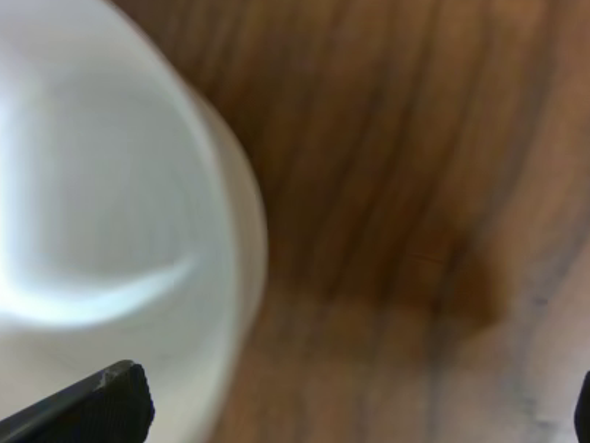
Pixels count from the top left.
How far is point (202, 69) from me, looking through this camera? Roughly 13.2 cm
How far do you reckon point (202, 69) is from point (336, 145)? Roughly 4.2 cm
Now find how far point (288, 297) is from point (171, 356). Roughly 3.9 cm
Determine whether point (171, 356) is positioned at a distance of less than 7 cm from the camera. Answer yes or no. No
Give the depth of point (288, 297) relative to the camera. Roughly 13.2 cm
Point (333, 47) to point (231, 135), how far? Roughly 3.5 cm
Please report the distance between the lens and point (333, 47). Roughly 12.1 cm
